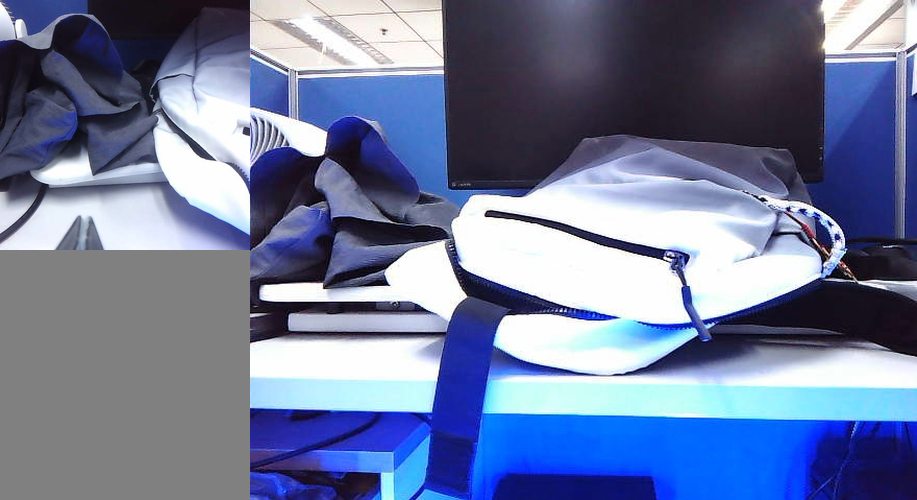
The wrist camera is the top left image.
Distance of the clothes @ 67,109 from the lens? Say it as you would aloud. three hundred three millimetres
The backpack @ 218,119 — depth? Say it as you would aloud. three hundred thirty-nine millimetres
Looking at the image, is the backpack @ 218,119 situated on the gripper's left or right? right
